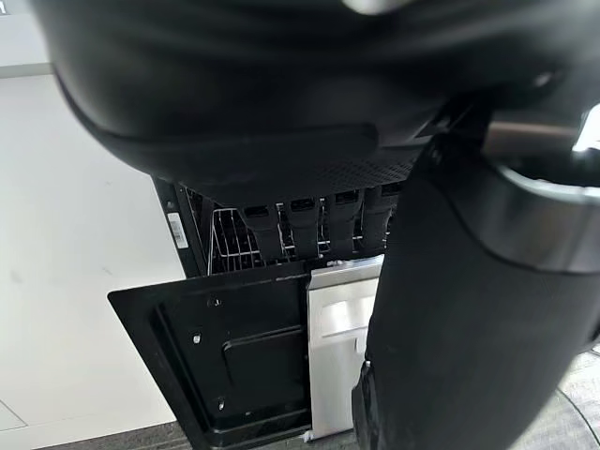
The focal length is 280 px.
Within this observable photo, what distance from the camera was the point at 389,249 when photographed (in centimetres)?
8.0

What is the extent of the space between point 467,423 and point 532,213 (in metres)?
0.052

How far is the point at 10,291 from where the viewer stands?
1.731 ft

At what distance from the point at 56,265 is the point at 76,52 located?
2.075 ft

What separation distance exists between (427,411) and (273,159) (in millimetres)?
75

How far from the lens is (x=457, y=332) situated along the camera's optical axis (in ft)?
0.208

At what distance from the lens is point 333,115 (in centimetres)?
5.9

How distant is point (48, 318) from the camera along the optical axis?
586 millimetres

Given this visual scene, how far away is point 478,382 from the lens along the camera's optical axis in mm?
63

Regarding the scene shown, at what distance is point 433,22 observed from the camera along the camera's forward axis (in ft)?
0.147

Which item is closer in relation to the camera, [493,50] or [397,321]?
[493,50]

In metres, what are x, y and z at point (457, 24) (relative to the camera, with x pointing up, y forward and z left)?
(0.033, 0.044, -0.023)

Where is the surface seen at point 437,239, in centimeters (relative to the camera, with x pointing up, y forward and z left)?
(-0.1, 6.3, -2.8)

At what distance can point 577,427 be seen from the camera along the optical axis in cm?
76.9

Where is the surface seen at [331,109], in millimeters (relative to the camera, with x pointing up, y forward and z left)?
(26, 58, -4)

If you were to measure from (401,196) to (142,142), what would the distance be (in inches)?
2.43

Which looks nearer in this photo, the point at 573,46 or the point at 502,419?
the point at 573,46

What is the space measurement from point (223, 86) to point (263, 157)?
0.060 feet

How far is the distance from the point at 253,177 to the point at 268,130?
0.062ft

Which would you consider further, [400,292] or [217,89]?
[400,292]

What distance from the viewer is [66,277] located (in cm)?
52.9
